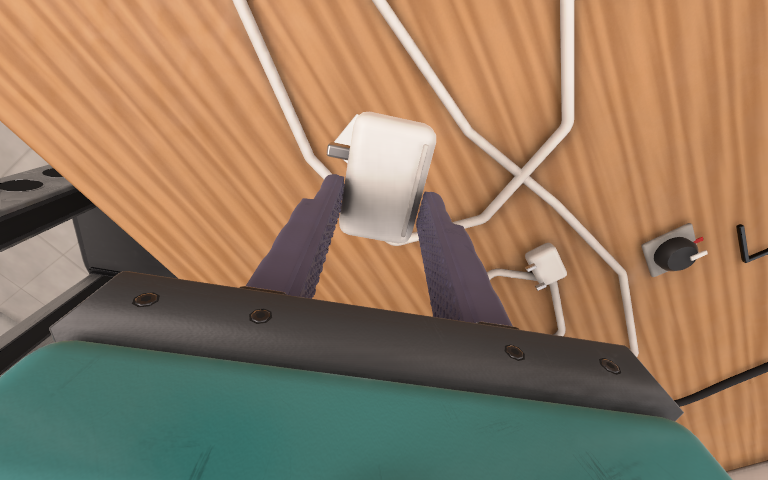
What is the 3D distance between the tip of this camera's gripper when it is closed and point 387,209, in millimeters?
7

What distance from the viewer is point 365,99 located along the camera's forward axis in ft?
1.098

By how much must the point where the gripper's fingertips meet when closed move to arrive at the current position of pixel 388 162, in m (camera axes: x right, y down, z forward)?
(0.004, -0.021, -0.016)

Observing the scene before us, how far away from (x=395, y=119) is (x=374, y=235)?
7.3 centimetres

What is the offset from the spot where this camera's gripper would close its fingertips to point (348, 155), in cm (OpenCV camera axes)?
(-2.0, -2.7, -0.8)

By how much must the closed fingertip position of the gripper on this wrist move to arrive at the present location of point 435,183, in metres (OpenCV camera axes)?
(0.061, -0.041, 0.169)

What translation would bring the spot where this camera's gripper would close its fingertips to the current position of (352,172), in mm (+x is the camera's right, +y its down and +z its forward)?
(-17, -16, -13)

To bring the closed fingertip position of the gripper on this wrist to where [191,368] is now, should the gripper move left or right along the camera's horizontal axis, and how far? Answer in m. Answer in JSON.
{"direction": "left", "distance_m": 0.032}

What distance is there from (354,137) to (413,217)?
0.062m

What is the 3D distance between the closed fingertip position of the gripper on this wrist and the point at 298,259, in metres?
0.105

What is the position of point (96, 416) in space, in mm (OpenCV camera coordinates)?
(-42, 26, 47)

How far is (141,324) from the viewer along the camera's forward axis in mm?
63

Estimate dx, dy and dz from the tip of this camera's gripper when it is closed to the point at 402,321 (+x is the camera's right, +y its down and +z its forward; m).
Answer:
(0.006, 0.044, -0.129)

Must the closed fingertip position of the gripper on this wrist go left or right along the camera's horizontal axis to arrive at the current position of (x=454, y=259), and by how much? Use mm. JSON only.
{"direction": "right", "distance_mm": 30}

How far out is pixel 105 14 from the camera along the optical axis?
0.302 meters

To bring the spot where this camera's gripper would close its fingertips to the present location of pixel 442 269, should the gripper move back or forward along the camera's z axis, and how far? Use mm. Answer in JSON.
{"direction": "back", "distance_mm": 76}

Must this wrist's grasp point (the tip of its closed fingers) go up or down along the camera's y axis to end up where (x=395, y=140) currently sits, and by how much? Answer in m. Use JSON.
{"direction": "up", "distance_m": 0.032}

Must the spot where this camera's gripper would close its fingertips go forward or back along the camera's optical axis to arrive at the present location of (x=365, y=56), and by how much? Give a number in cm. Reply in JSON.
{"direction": "forward", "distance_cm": 11.0}

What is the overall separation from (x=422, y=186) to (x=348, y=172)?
1.82 inches

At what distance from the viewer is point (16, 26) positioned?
1.006 feet
